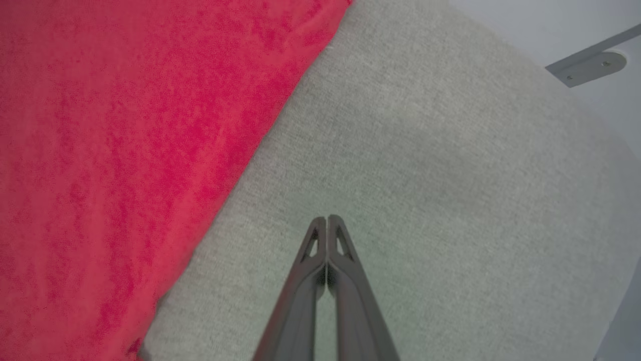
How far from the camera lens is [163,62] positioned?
145 millimetres

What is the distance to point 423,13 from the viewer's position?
0.178m

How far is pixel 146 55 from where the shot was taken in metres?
0.143

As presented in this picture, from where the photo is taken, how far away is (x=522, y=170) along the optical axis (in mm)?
186

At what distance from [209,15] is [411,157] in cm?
16.1

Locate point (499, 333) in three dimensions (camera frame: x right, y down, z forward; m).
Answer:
(0.145, 0.123, 0.191)

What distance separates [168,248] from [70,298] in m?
0.066

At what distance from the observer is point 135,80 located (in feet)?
0.470

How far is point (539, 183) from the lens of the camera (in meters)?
0.186

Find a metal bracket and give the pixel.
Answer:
[591, 62]

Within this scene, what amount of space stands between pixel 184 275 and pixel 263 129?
108 millimetres

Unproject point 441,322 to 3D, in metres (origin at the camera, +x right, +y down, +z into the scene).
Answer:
(0.094, 0.109, 0.185)

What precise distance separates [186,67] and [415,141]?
6.25 inches

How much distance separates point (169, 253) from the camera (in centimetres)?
14.9

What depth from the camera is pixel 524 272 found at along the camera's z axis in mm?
190
